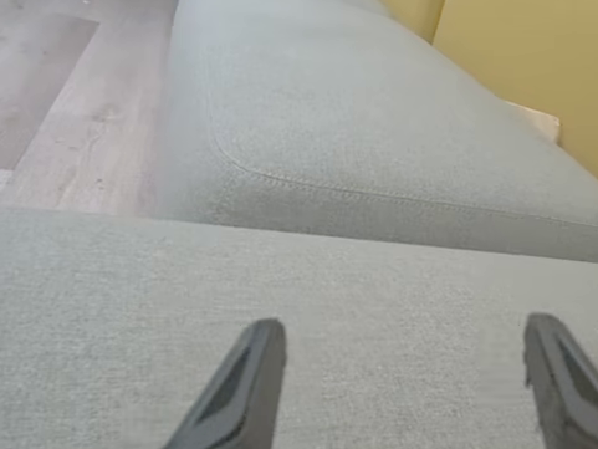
Please report the distance between the lens and the point at (20,148). (Unit: mm) Tell me briefly.
I'd estimate 1275 millimetres.

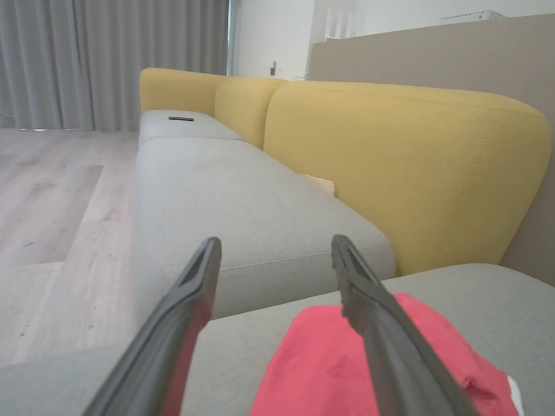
Please report the distance between the lens and the garment seen at (321,358). (Unit: mm) Tell me briefly.
I'd estimate 233 millimetres.

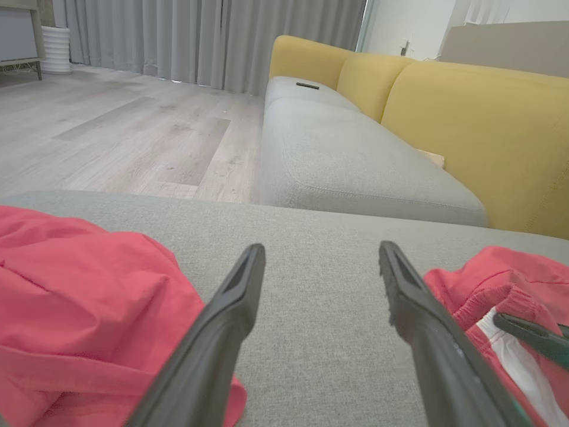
Please report the distance between the lens and the sofa seen at (521,130). (Unit: mm) Tell me briefly.
I'd estimate 674 millimetres.

